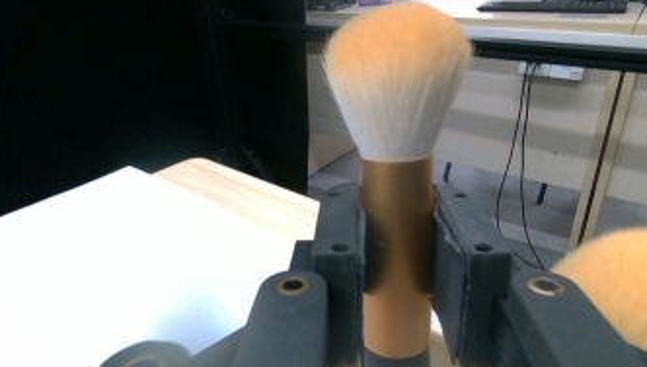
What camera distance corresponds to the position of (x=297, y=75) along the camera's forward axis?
132.0cm

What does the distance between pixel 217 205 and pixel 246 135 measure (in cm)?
115.9

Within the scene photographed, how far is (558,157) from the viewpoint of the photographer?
1243 millimetres

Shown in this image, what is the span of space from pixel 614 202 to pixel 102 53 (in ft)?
5.630

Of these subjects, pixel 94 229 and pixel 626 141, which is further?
pixel 626 141

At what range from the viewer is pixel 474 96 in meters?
1.327

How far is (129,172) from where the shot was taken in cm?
58.8

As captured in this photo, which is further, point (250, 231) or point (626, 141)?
point (626, 141)

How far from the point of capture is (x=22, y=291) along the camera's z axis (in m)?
0.382

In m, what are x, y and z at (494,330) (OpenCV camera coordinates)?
(0.031, 0.027, 0.074)

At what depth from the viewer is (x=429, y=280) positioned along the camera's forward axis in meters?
0.094

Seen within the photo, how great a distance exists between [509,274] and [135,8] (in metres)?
1.531

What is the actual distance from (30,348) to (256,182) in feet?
1.011

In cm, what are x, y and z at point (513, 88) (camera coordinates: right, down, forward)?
(57.3, -28.5, 123.8)

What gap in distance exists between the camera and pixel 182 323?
1.081 feet

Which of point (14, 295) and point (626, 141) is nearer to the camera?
point (14, 295)

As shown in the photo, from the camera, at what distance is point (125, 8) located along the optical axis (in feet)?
4.390
